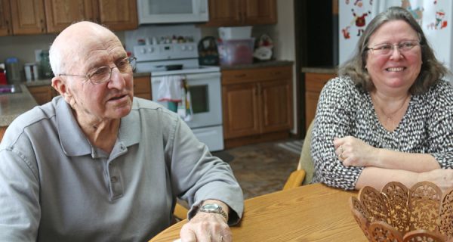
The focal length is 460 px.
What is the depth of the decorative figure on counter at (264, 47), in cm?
501.6
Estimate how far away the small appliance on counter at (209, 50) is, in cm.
482.4
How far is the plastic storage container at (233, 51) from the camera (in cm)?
476.6
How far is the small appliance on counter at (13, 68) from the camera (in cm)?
418.8
